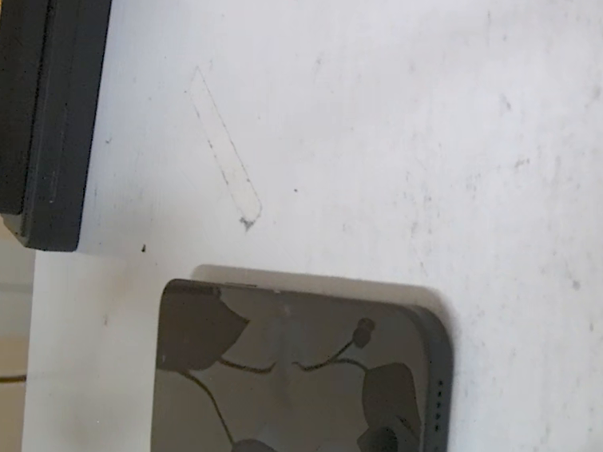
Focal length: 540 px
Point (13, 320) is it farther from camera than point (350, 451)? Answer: Yes
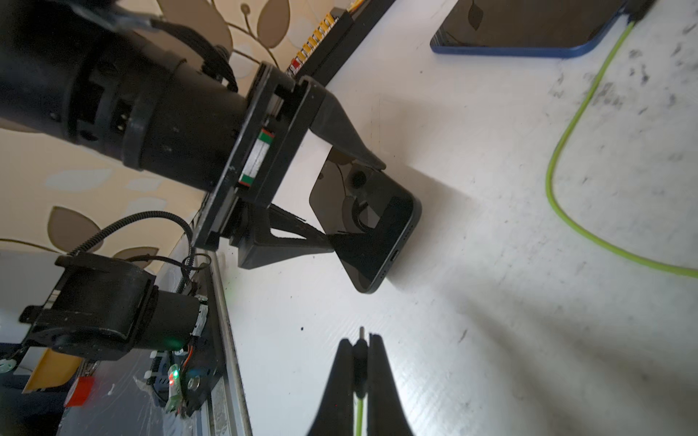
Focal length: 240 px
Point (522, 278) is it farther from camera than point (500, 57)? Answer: No
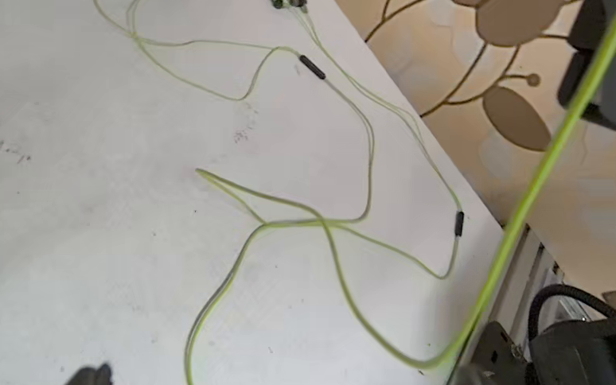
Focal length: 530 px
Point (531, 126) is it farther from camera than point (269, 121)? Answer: Yes
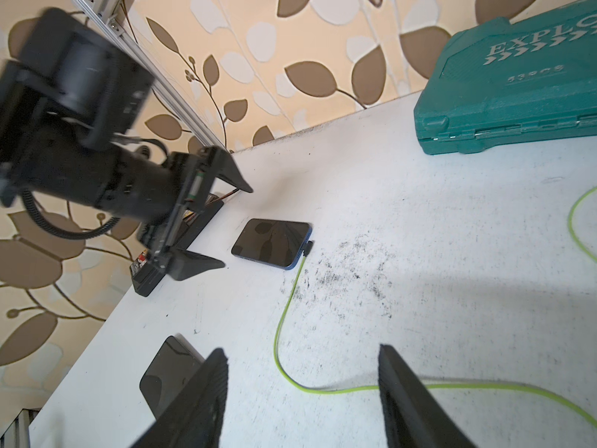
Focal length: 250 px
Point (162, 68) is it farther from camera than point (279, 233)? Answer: Yes
